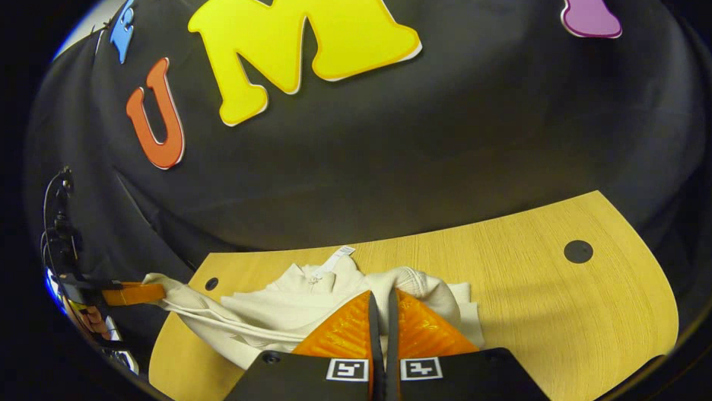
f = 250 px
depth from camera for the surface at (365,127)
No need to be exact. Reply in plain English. Roughly 34 centimetres.
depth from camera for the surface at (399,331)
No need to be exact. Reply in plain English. Roughly 10 centimetres.
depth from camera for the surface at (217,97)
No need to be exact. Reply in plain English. Roughly 36 centimetres.
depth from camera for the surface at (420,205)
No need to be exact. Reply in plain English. Roughly 42 centimetres.
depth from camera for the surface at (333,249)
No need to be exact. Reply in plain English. Roughly 53 centimetres.
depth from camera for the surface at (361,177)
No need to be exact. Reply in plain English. Roughly 40 centimetres.
